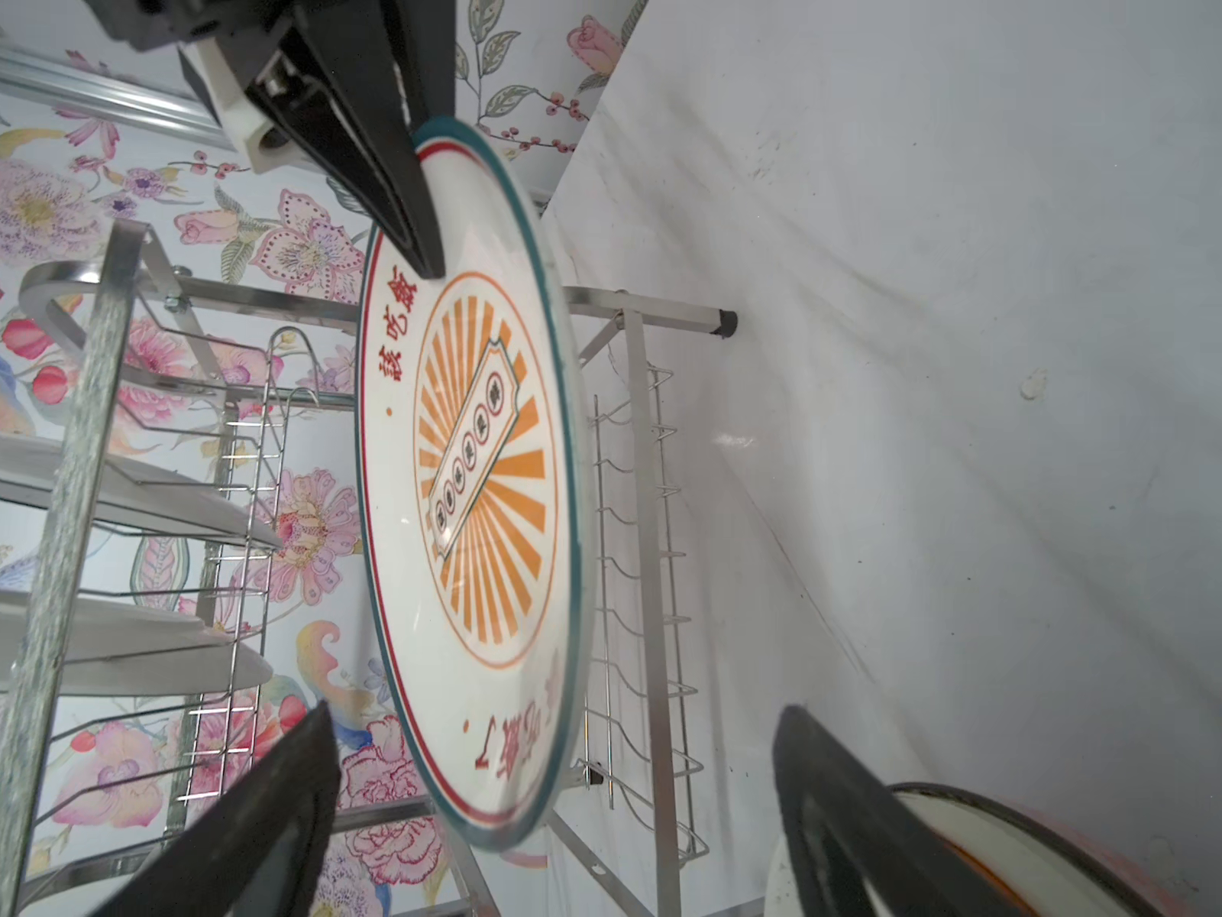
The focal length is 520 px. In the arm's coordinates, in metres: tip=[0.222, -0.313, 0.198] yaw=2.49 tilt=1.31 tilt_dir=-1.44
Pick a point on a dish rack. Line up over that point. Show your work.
Dish rack: at (133, 281)
Going straight down, the gripper lands at: (582, 740)
Error right in the picture ≈ -0.146 m
Error up in the picture ≈ 0.149 m
Picture right, in the arm's axes = (cos(yaw), sin(yaw)) = (cos(2.49), sin(2.49)) = (-0.795, 0.606)
Picture up, in the arm's axes = (-sin(yaw), cos(yaw)) = (-0.606, -0.795)
Move = error right · picture right + error up · picture up = -0.146 · (-0.795, 0.606) + 0.149 · (-0.606, -0.795) = (0.026, -0.207) m
Target = tip + move = (0.222, -0.313) + (0.026, -0.207) = (0.248, -0.520) m
Distance to move = √(0.026² + (-0.207)²) = 0.209 m
Lined up before moving (within 0.02 m)? 0.209 ≥ 0.02, so no
